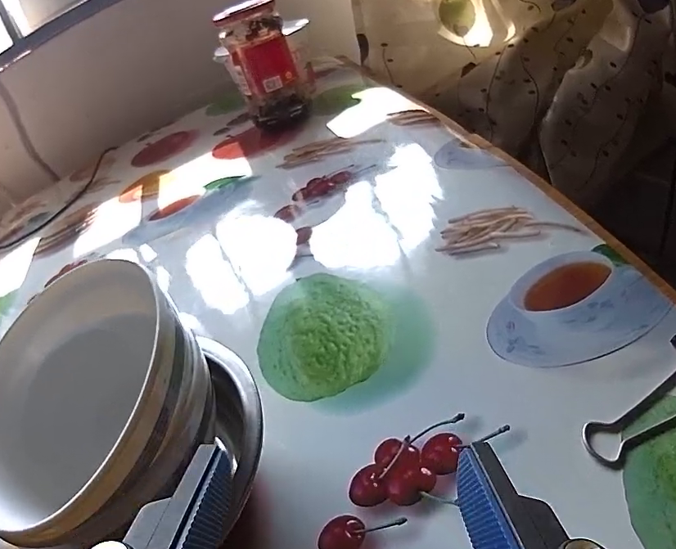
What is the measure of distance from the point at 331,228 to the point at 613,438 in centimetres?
21.7

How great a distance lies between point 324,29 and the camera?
684 mm

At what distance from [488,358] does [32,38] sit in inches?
29.24

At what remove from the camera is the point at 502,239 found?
0.271 m

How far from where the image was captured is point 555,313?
0.222 meters

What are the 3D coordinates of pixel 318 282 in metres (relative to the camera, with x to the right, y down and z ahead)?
(-0.011, 0.005, 0.291)

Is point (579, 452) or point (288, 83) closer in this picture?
point (579, 452)

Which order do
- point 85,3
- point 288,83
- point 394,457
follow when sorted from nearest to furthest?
point 394,457 < point 288,83 < point 85,3

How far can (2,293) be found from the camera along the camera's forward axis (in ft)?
1.421

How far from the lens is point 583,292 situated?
0.226 m

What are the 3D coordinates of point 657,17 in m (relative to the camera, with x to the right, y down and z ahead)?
(0.344, -0.291, 0.417)

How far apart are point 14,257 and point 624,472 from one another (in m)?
0.593

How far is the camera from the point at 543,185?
11.97 inches

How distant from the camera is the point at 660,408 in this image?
168 mm

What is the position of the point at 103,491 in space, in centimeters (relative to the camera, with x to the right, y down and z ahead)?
(-6.5, 5.8, 11.8)

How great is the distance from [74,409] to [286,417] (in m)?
0.097

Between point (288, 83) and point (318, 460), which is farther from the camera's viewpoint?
point (288, 83)

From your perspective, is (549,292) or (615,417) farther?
(549,292)

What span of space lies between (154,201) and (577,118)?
0.456m

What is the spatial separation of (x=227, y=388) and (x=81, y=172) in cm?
58.2

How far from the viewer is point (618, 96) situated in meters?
0.467

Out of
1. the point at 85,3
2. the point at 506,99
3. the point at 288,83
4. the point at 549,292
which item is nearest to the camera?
the point at 549,292

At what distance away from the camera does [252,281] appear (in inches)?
12.28
